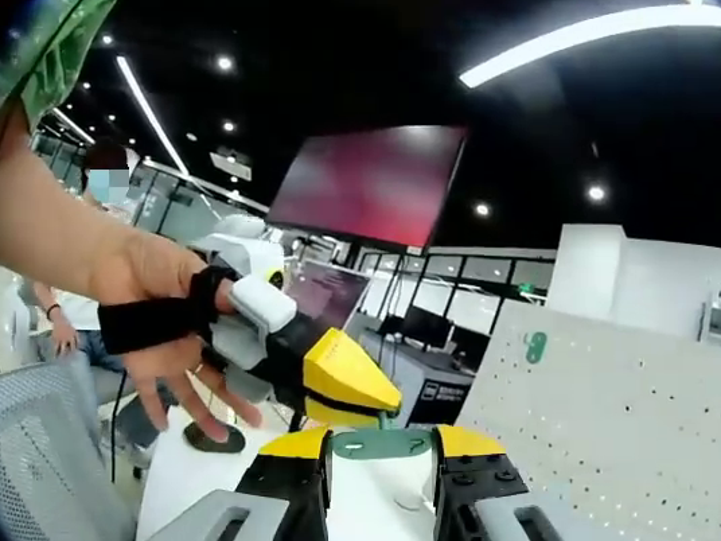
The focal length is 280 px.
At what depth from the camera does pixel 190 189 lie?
5.315 meters

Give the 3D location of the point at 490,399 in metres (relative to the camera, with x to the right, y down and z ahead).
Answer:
(0.188, 0.186, 0.353)

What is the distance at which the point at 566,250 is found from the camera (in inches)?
90.69

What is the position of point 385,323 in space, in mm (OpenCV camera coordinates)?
(254, 546, 2880)

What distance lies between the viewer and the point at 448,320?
3.000m

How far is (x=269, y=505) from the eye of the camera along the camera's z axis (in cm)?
4.9

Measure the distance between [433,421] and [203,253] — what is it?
8.010 feet

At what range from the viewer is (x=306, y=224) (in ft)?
2.577

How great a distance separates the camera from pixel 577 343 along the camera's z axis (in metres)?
0.267

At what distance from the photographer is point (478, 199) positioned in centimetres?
347.3

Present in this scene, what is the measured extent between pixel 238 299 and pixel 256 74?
346.7 centimetres

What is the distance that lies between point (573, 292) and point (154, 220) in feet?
23.532

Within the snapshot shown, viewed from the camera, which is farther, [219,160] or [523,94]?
[219,160]

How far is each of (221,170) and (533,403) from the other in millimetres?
6024

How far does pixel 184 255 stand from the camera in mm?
155

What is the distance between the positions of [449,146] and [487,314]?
372.9 centimetres

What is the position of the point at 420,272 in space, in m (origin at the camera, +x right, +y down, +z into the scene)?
(1.123, 0.032, 5.271)

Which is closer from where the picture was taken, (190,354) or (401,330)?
(190,354)

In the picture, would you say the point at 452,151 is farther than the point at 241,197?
No

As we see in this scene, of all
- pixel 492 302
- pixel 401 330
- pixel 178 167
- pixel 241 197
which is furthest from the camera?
pixel 241 197

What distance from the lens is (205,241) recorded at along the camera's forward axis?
18.0 cm

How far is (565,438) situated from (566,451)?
0.058 feet

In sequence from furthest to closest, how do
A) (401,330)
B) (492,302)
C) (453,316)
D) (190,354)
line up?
(453,316) → (492,302) → (401,330) → (190,354)
